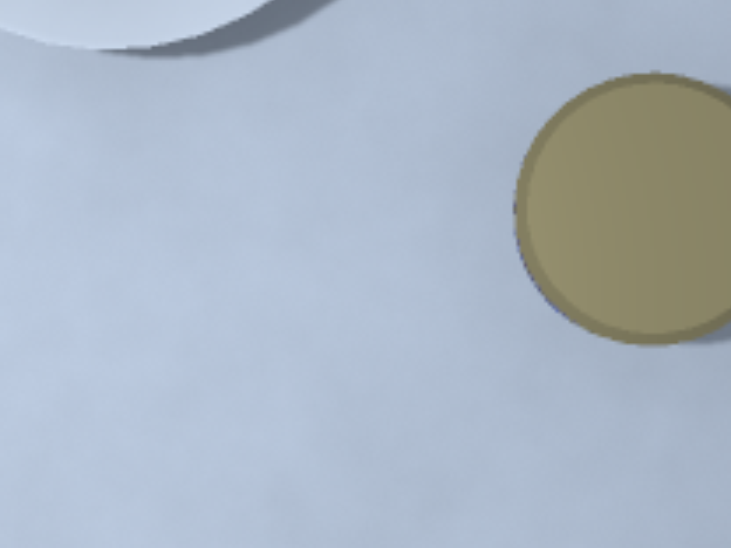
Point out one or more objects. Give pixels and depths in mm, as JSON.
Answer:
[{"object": "can", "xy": [651, 209], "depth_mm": 337}]

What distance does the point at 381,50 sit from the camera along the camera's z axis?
38.5 centimetres

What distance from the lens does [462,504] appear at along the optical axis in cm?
37.7

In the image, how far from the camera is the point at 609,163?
0.339 m

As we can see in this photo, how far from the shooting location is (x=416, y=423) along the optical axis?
0.380 m

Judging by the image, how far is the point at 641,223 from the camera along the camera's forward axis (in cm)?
33.7

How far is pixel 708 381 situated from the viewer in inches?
14.46

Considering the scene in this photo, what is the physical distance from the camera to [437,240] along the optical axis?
0.381m
